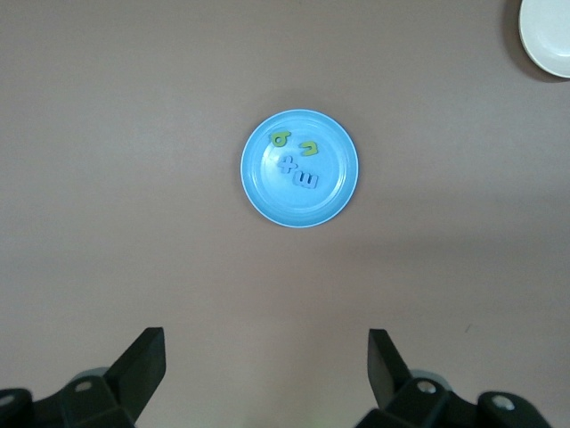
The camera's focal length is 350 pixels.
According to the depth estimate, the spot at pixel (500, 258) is 62.9 cm from the camera.
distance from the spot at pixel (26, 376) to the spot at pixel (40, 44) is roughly 62.6 cm
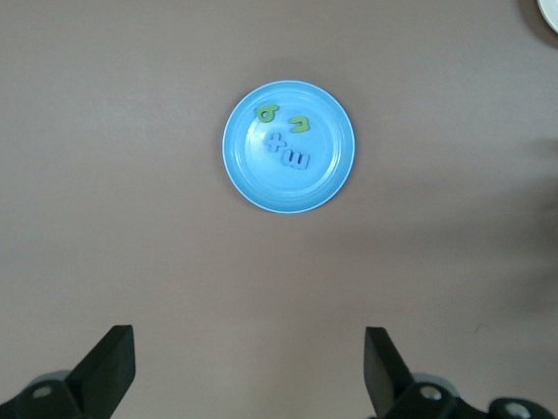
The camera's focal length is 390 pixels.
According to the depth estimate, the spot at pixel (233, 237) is 63.7 cm from the camera.
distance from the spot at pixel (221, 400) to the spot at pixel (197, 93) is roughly 52.2 cm
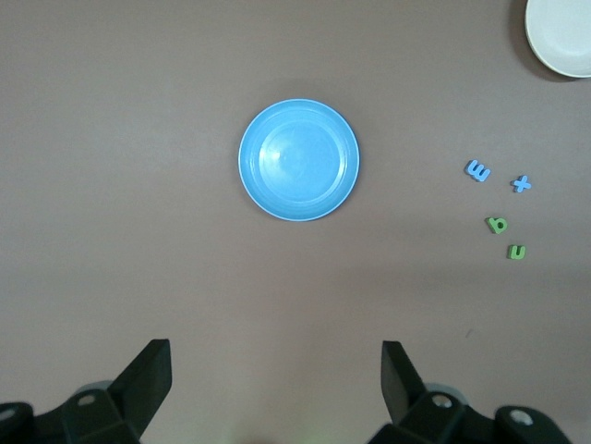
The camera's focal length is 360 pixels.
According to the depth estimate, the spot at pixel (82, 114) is 60.6 cm from the camera.
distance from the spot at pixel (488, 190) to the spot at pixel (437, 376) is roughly 35.3 cm
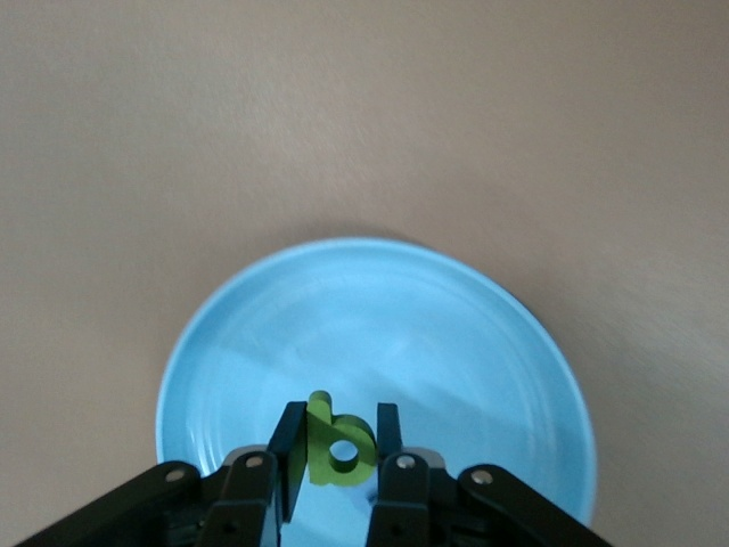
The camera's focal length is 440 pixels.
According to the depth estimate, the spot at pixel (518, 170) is 19.9 cm from the camera.
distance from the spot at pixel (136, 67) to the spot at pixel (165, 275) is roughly 10.4 cm
